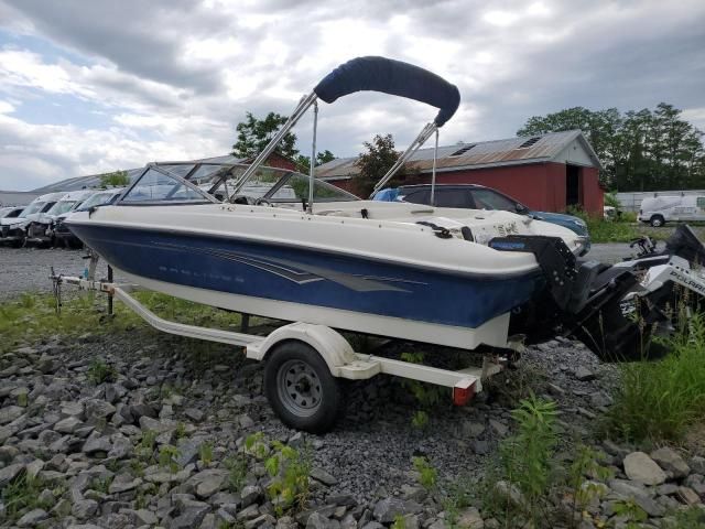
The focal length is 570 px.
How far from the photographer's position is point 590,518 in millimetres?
2699

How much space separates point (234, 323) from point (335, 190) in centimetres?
183

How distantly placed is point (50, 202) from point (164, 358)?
17.9 m

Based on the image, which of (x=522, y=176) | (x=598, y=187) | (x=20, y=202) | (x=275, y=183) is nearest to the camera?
(x=275, y=183)

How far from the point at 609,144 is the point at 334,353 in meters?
64.6

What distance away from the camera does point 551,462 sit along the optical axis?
2895 mm

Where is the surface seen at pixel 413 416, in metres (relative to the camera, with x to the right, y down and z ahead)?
(0.43, 1.07, 4.05)

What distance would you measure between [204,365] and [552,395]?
9.66 ft

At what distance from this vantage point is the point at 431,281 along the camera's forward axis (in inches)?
135

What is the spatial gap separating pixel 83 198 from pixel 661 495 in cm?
1980

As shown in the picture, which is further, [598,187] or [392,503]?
[598,187]

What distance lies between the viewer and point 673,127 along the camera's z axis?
57.5m

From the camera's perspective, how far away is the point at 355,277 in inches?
144

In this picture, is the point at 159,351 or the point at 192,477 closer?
the point at 192,477

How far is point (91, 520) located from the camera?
281cm

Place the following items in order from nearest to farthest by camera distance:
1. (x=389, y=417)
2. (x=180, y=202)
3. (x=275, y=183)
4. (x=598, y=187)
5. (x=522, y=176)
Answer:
(x=389, y=417) < (x=180, y=202) < (x=275, y=183) < (x=522, y=176) < (x=598, y=187)

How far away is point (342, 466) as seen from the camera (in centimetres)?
332

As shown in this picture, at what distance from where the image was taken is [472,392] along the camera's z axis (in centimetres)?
329

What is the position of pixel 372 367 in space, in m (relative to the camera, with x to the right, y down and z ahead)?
(0.13, 0.63, 3.53)

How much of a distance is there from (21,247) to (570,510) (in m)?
20.4

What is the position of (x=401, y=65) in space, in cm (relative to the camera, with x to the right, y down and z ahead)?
(40, -163, 471)

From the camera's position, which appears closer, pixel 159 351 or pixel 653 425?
pixel 653 425

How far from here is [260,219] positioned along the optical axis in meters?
4.06
